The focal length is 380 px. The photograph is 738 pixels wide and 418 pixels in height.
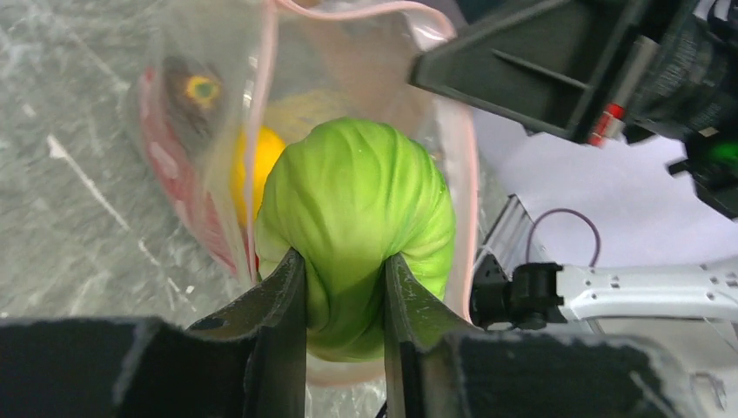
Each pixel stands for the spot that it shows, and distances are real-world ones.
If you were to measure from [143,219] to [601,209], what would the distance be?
0.752m

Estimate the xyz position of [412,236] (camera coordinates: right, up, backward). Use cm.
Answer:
(1.5, -0.9, -13.2)

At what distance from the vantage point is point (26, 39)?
323 mm

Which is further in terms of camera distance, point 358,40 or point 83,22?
point 83,22

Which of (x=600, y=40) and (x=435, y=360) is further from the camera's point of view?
(x=600, y=40)

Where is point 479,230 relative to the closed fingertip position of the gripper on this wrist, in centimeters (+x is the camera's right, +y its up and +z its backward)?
(21.0, -1.7, -54.1)

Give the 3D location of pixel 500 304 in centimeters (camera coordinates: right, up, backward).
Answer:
(19.9, -13.9, -56.0)

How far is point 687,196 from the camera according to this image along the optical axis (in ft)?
2.021

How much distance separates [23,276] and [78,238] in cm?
4.4

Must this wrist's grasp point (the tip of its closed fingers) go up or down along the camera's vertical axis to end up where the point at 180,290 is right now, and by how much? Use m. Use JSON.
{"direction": "down", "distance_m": 0.056}

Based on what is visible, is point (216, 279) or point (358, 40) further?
point (216, 279)

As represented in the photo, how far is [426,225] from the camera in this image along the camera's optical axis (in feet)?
0.445

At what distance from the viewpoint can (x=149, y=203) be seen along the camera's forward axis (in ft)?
1.153

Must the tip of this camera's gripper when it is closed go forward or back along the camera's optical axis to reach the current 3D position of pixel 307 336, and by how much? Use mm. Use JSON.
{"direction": "back", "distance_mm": 29}

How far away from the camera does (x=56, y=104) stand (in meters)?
0.325

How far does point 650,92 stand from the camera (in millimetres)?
180

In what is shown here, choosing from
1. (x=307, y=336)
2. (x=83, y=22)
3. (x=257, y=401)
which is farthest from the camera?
(x=83, y=22)

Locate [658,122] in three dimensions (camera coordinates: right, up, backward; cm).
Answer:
(16.7, 5.1, -21.3)

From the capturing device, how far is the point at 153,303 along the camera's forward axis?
333 mm

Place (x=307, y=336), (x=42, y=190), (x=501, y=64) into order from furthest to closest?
1. (x=42, y=190)
2. (x=501, y=64)
3. (x=307, y=336)

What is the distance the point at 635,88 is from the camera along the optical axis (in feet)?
0.554

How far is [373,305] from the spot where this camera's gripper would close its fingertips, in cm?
2.7

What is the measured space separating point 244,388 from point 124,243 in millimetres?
338

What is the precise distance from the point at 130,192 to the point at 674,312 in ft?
1.933

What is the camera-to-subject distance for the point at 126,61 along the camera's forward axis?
1.220 ft

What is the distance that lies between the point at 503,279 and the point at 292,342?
65.0 centimetres

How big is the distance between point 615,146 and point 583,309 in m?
0.326
